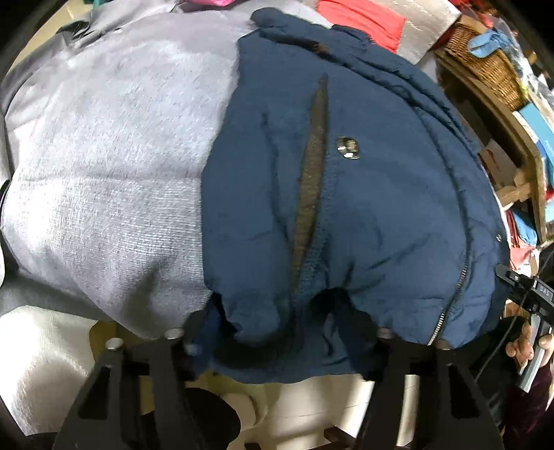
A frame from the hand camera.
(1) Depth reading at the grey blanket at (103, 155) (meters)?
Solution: About 0.094 m.
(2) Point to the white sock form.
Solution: I don't see the white sock form anywhere in the frame.
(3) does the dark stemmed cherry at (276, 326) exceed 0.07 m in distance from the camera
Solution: I'd need a view that shows the dark stemmed cherry, and this one doesn't.
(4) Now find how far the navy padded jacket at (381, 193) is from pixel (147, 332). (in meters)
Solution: About 0.190 m.
